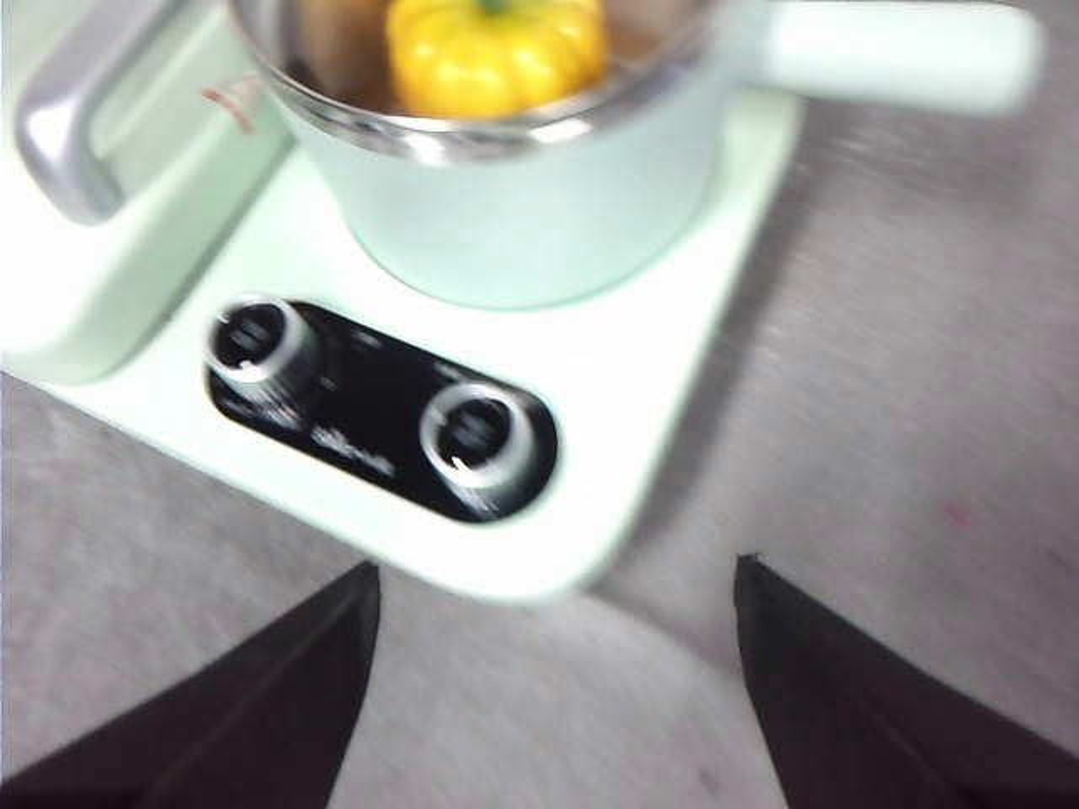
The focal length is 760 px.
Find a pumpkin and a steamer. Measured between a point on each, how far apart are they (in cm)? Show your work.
Pumpkin: pixel (493, 51), depth ~ 25.8 cm
Steamer: pixel (525, 209), depth ~ 22.2 cm
Difference across the image ~ 6.3 cm
Depth difference = 25.8 - 22.2 = 3.6 cm
Distance = sqrt(difference across the image**2 + depth difference**2) = sqrt(6.3**2 + 3.6**2) = 7.3 cm
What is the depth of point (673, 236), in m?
0.27
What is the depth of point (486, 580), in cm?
23.7
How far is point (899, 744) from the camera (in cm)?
7.3
